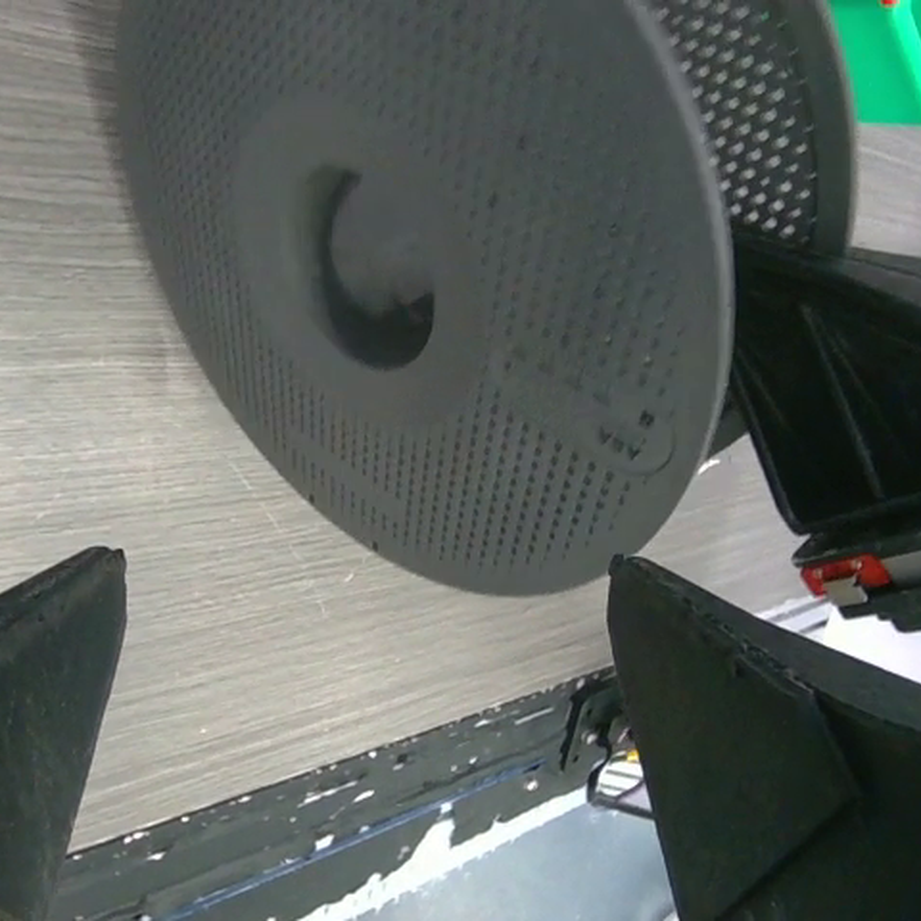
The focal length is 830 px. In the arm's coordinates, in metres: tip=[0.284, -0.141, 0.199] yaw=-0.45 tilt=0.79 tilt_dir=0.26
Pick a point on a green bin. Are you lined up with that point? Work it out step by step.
Green bin: pixel (918, 77)
Spot straight below the gripper: (44, 354)
Gap right in the image ≈ 0.418 m
Gap up in the image ≈ 0.096 m
Image right, in the arm's axes = (cos(yaw), sin(yaw)) = (cos(-0.45), sin(-0.45)) = (0.900, -0.435)
Image up, in the arm's axes = (-sin(yaw), cos(yaw)) = (0.435, 0.900)
Move = gap right · image right + gap up · image up = 0.418 · (0.900, -0.435) + 0.096 · (0.435, 0.900) = (0.418, -0.095) m
Target = tip + move = (0.284, -0.141) + (0.418, -0.095) = (0.702, -0.236) m
Distance to move = √(0.418² + (-0.095)²) = 0.429 m
Lined up (within 0.02 m)? 0.429 ≥ 0.02, so no
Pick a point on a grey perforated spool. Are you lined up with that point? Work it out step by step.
Grey perforated spool: pixel (499, 459)
Spot straight below the gripper: (44, 354)
Gap right in the image ≈ 0.056 m
Gap up in the image ≈ -0.002 m
Image right, in the arm's axes = (cos(yaw), sin(yaw)) = (cos(-0.45), sin(-0.45)) = (0.900, -0.435)
Image up, in the arm's axes = (-sin(yaw), cos(yaw)) = (0.435, 0.900)
Move = gap right · image right + gap up · image up = 0.056 · (0.900, -0.435) + (-0.002) · (0.435, 0.900) = (0.050, -0.026) m
Target = tip + move = (0.284, -0.141) + (0.050, -0.026) = (0.334, -0.167) m
Distance to move = √(0.050² + (-0.026)²) = 0.056 m
Lined up (within 0.02 m)? 0.056 ≥ 0.02, so no
